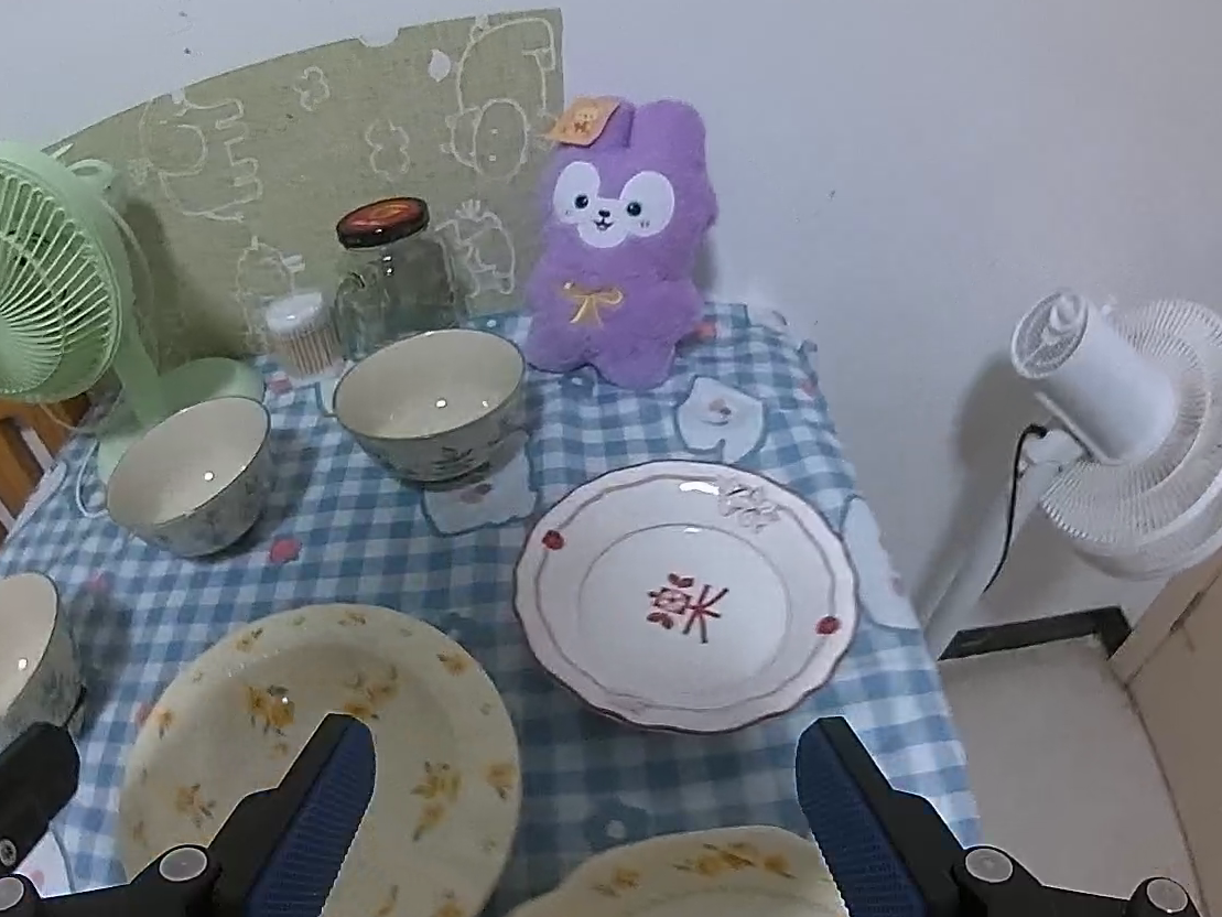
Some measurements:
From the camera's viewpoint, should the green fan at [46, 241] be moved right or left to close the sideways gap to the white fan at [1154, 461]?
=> right
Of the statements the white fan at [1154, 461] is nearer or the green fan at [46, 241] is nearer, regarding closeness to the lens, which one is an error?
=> the white fan is nearer
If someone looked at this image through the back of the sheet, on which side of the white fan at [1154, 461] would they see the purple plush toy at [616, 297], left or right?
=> right
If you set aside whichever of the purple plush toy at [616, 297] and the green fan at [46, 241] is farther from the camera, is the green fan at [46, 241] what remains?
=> yes
